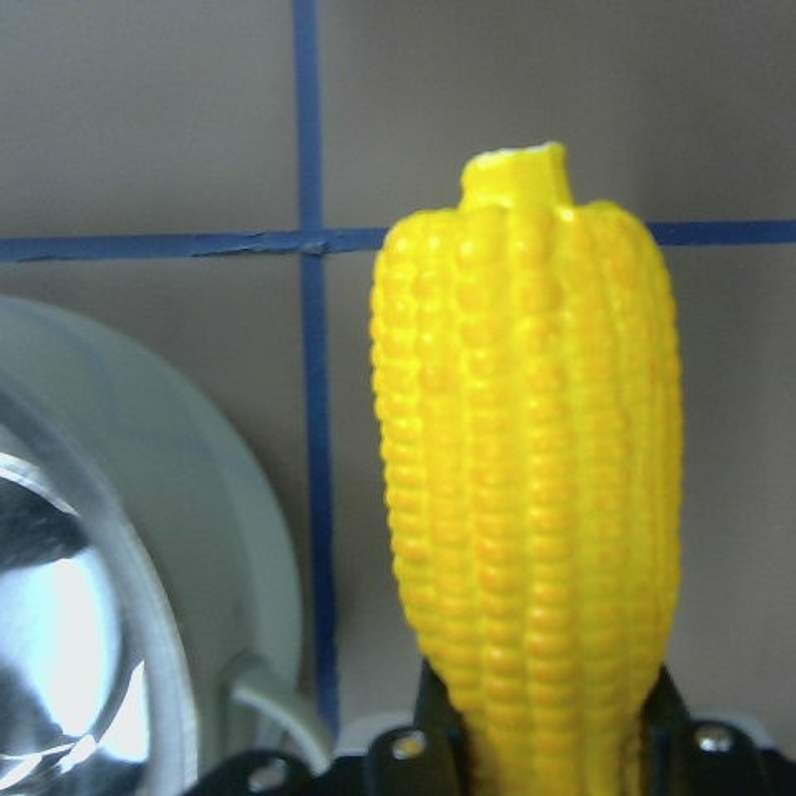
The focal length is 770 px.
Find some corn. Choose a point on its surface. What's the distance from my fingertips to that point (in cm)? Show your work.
Where the fingertips would meet: pixel (538, 677), depth ≈ 16.0 cm
Corn: pixel (523, 315), depth ≈ 11.0 cm
Ahead = object depth - fingertip depth = 11.0 - 16.0 = -5.0 cm
Right of the fingertips ≈ -0.6 cm
Down from the fingertips ≈ -7.0 cm
Total distance = sqrt(ahead^2 + right^2 + down^2) = sqrt((-5.0)^2 + (-0.6)^2 + (-7.0)^2) = 8.6 cm
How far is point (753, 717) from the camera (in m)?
0.335
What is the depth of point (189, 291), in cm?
32.3
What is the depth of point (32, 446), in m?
0.198
